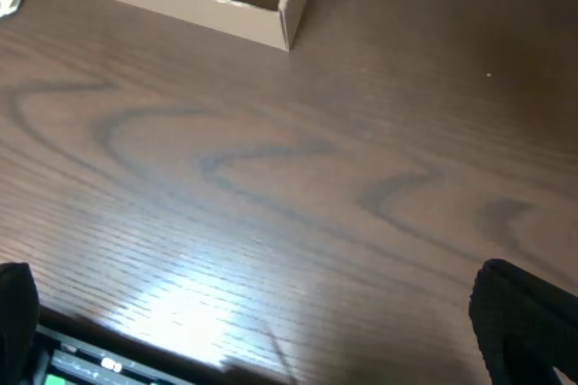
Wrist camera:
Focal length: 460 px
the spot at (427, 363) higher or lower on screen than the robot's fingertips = lower
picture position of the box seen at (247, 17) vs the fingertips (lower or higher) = higher
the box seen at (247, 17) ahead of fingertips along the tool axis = 25.2 centimeters
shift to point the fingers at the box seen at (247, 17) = 0.4 centimeters to the left and 0.8 centimeters up
